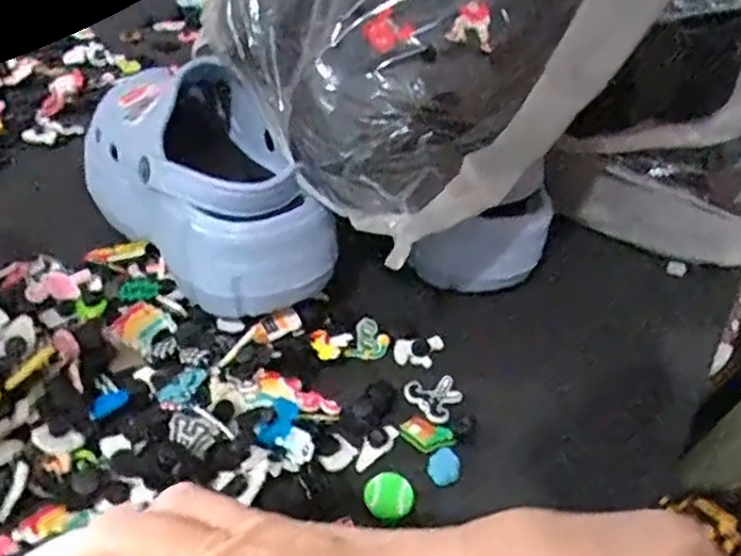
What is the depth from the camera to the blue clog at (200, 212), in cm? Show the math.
Edges: (125, 78), (280, 309)
Actual span across the line of sight ≈ 18.1 cm
Span in pixels = √((280 - 125)² + (309 - 78)²) = 278 px
Focal length ≈ 710 px
Depth = focal length × actual span / span in pixels = 710 × 18.1 / 278 = 46.2 cm
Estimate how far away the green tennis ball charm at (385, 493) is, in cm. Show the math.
Edges: (362, 496), (415, 496)
Actual span across the line of sight ≈ 2.6 cm
Span in pixels = 415 - 362 = 53 px
Depth = focal length × actual span / span in pixels = 710 × 2.6 / 53 = 34.8 cm
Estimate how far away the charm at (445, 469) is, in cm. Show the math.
Edges: (443, 447), (443, 486)
Actual span across the line of sight ≈ 2.0 cm
Span in pixels = 486 - 447 = 39 px
Depth = focal length × actual span / span in pixels = 710 × 2.0 / 39 = 36.4 cm
